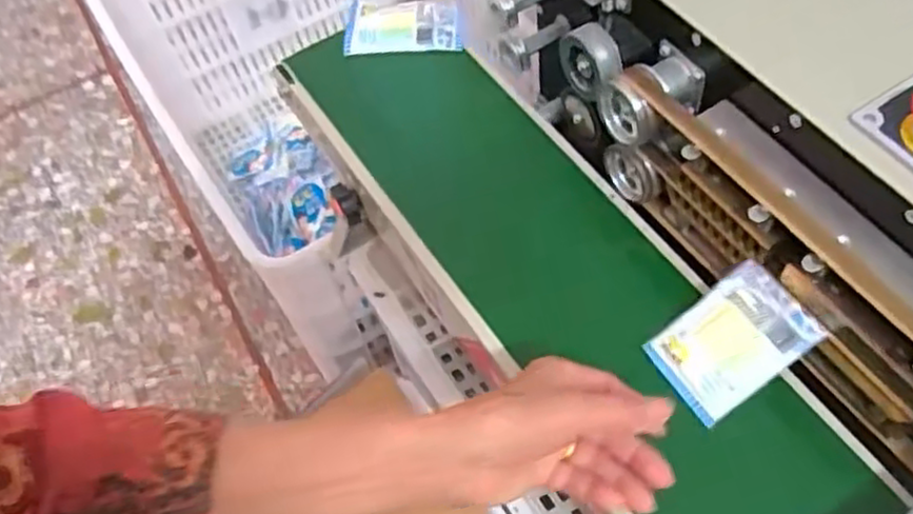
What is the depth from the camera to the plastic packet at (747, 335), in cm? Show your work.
Edge pixels: (674, 391), (792, 296)
Real size parallel to the image plane ≈ 9.6 cm
Size in the image = √((792 - 674)² + (391 - 296)²) = 151 px
Focal length ≈ 740 px
Depth = focal length · real size / size in the image = 740 · 9.6 / 151 = 47.0 cm
